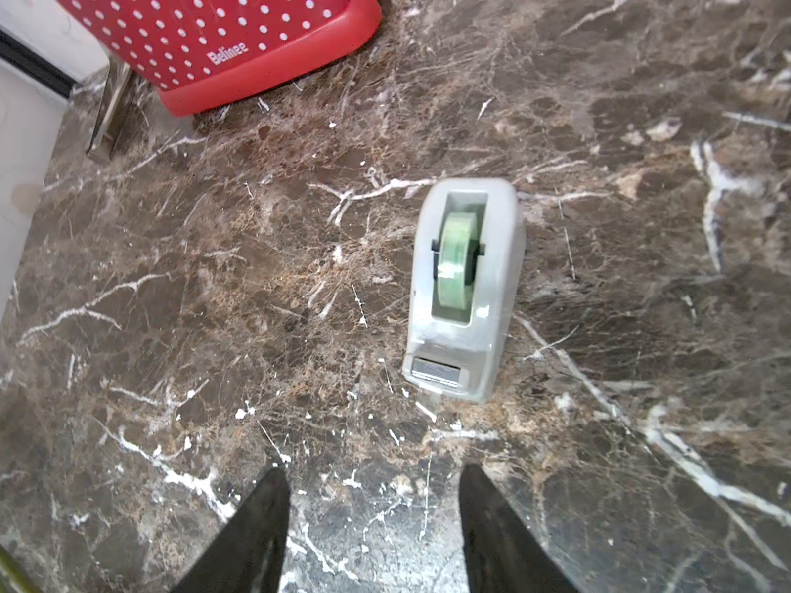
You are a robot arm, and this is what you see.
Prompt: does the gripper's pointing line pass within 0.03 meters of the grey tape dispenser at [464, 287]
A: Yes
B: No
Response: B

Prompt: how far forward along the approach axis is the grey tape dispenser at [464, 287] relative to the finger tips
A: 0.173 meters
B: 0.094 meters
C: 0.318 meters
Response: B

